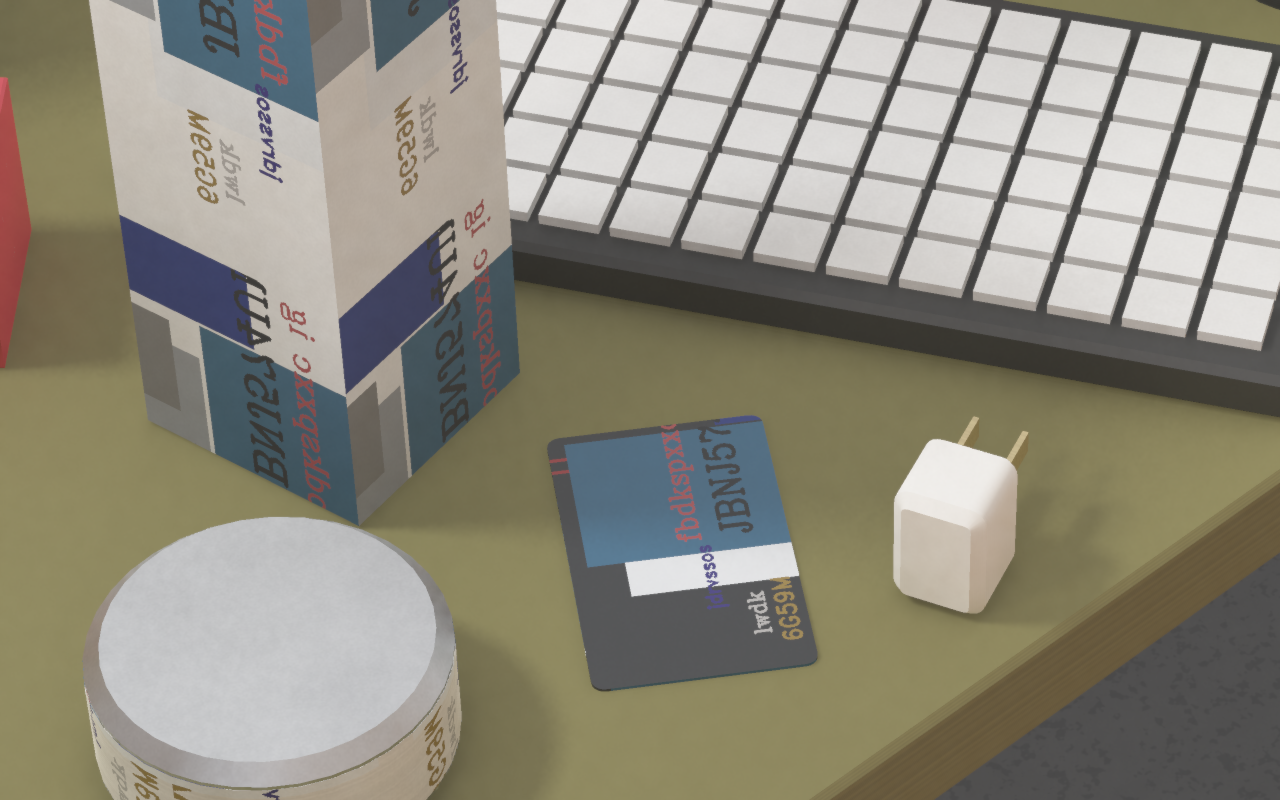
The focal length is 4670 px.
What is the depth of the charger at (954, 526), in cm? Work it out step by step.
Actual span ≈ 4.4 cm
Opposite edges: (944, 606), (967, 427)
Apparent span = √((967 - 944)² + (606 - 427)²) = 180 px
Distance from the camera = focal length × actual span / apparent span = 4670 × 4.4 / 180 = 114.2 cm
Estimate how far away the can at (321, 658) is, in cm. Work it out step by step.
Actual span ≈ 8.5 cm
Opposite edges: (83, 658), (456, 658)
Apparent span = 456 - 83 = 373 px
Distance from the camera = focal length × actual span / apparent span = 4670 × 8.5 / 373 = 106.4 cm
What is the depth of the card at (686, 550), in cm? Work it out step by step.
Actual span ≈ 5.4 cm
Opposite edges: (570, 573), (788, 532)
Apparent span = √((788 - 570)² + (573 - 532)²) = 222 px
Distance from the camera = focal length × actual span / apparent span = 4670 × 5.4 / 222 = 113.6 cm
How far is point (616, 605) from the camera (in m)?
1.115
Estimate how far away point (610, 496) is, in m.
1.142
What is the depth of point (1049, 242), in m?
1.180
